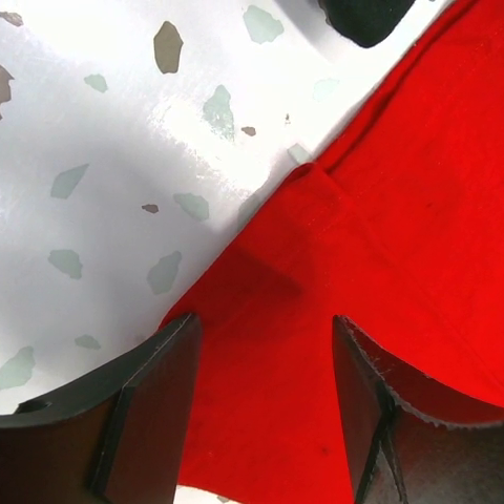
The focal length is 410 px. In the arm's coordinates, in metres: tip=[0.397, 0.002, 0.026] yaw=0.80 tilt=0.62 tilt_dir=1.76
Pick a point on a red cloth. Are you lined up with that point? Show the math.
Red cloth: at (452, 225)
Spot straight below the gripper: (250, 305)
Offset right in the image: about 0.099 m
Offset up in the image: about 0.023 m
Image right, in the arm's axes = (cos(yaw), sin(yaw)) = (cos(0.80), sin(0.80)) = (0.697, 0.717)
Image up, in the arm's axes = (-sin(yaw), cos(yaw)) = (-0.717, 0.697)
Move = offset right * image right + offset up * image up = 0.099 * (0.697, 0.717) + 0.023 * (-0.717, 0.697) = (0.053, 0.087) m
Target = tip + move = (0.397, 0.002) + (0.053, 0.087) = (0.450, 0.089) m
Length of the move = sqrt(0.053^2 + 0.087^2) = 0.102 m
Lined up (within 0.02 m)? 0.102 >= 0.02, so no
